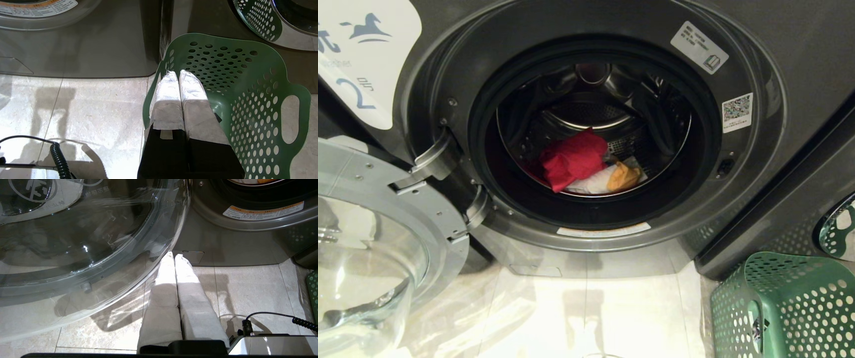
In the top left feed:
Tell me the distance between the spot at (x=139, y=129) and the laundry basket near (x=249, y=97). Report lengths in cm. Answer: 39.2 centimetres or so.
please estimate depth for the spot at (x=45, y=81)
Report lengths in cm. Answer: Roughly 79.7 centimetres.
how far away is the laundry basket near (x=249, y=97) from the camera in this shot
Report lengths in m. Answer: Estimated at 0.600 metres.
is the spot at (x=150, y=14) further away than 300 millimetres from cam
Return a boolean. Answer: True
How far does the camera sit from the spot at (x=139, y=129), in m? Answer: Depth: 0.725 metres.
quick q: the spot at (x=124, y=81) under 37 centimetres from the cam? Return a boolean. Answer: False
